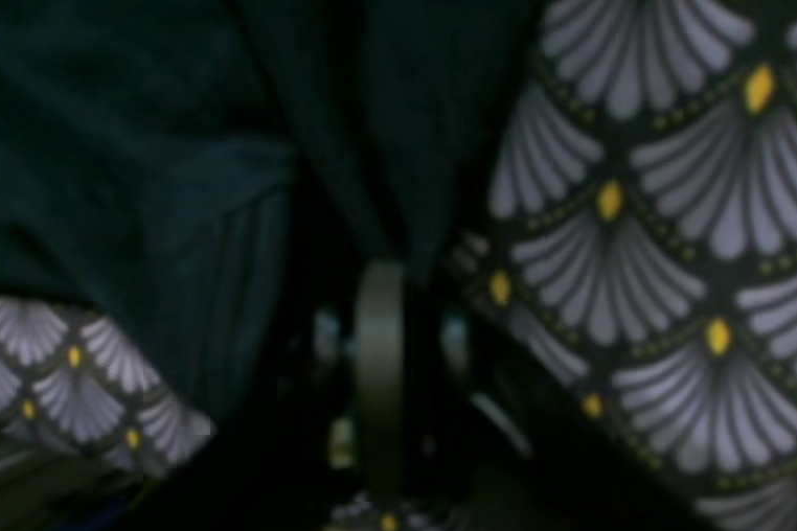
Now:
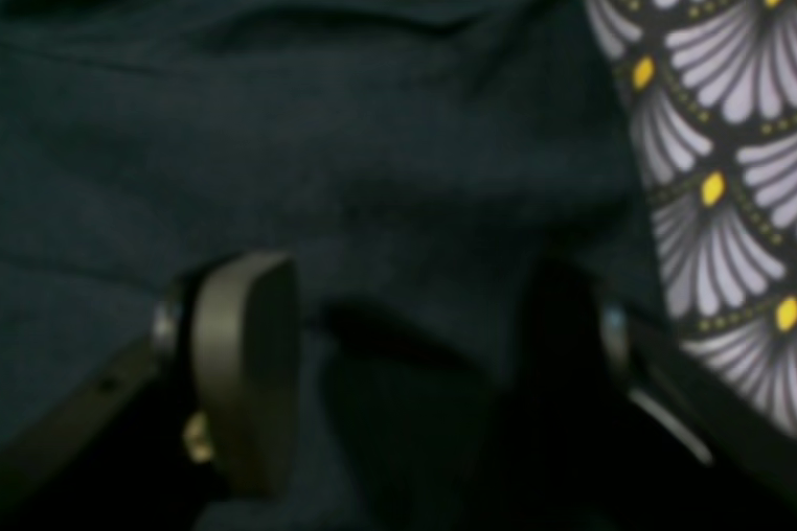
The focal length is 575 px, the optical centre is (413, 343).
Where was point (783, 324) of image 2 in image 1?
moved
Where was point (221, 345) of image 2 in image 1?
moved
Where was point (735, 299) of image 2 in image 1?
moved
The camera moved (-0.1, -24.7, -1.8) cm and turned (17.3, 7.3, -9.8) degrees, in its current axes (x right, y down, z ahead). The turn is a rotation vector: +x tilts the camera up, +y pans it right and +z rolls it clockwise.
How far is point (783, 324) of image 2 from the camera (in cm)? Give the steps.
Match in image 1: it moved, so can't triangulate
Depth by eye: about 10.8 cm
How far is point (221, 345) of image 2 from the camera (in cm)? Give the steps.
Match in image 1: it moved, so can't triangulate
Depth by eye: about 8.1 cm
